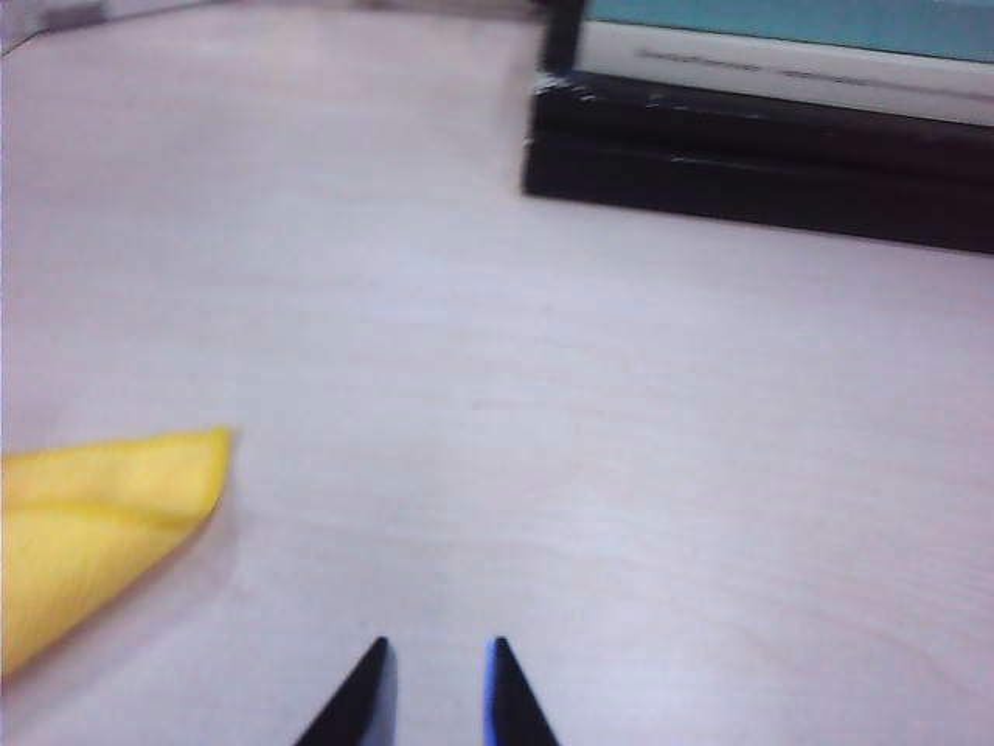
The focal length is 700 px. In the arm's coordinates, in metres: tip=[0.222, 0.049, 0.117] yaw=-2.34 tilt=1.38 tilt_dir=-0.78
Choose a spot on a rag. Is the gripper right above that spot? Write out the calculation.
Rag: pixel (93, 515)
Going straight down, the gripper lands: below the picture
Gap right in the picture ≈ -0.099 m
Gap up in the picture ≈ 0.066 m
Picture right, in the arm's axes = (cos(yaw), sin(yaw)) = (cos(-2.34), sin(-2.34)) = (-0.696, -0.718)
Picture up, in the arm's axes = (-sin(yaw), cos(yaw)) = (0.718, -0.696)
Move = gap right × picture right + gap up × picture up = -0.099 × (-0.696, -0.718) + 0.066 × (0.718, -0.696) = (0.116, 0.025) m
Target = tip + move = (0.222, 0.049) + (0.116, 0.025) = (0.338, 0.074) m
Length of the move = √(0.116² + 0.025²) = 0.119 m
Lined up (within 0.02 m)? 0.119 ≥ 0.02, so no
